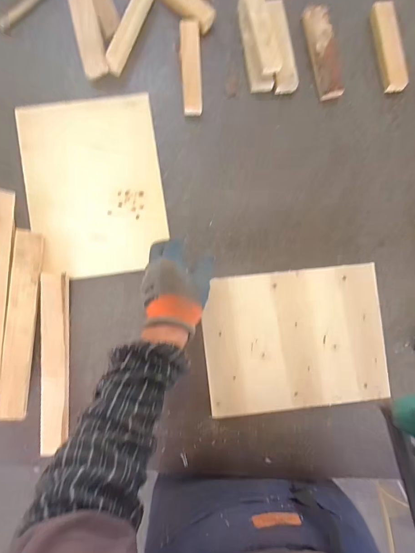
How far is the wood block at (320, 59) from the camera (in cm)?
59.4
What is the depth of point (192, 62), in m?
0.572
